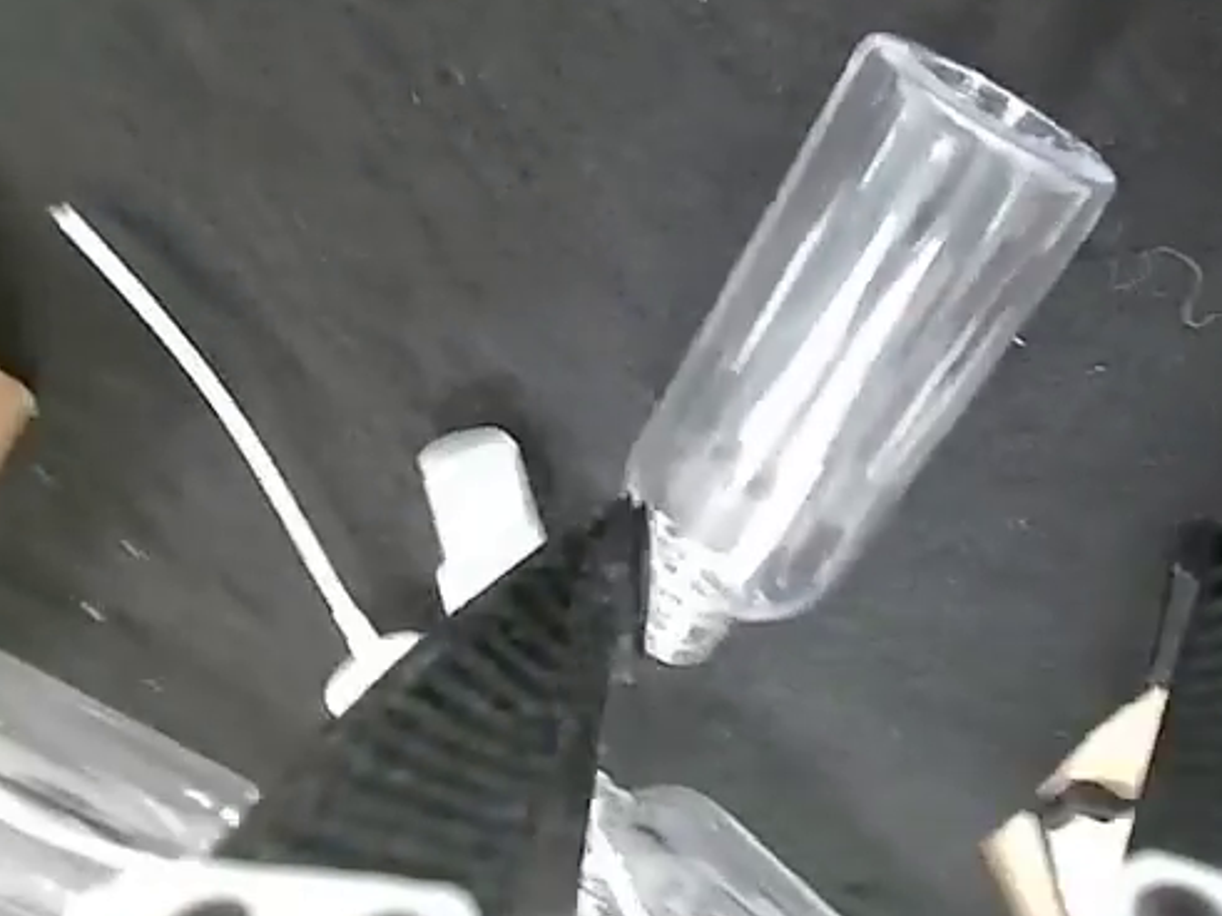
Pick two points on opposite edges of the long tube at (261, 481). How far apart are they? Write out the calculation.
True size ≈ 9.9 cm
Edges: (77, 212), (375, 647)
Apparent size = √((375 − 77)² + (647 − 212)²) = 527 px
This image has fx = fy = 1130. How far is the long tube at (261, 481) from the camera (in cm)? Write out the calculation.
Depth = focal length × true size ÷ apparent size = 1130 × 9.9 ÷ 527 = 21.2 cm
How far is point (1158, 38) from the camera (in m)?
0.172
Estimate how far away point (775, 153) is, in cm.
18.3
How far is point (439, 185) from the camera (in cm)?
18.8
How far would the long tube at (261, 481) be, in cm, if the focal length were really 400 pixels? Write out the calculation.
Depth = focal length × true size ÷ apparent size = 400 × 9.9 ÷ 527 = 7.5 cm
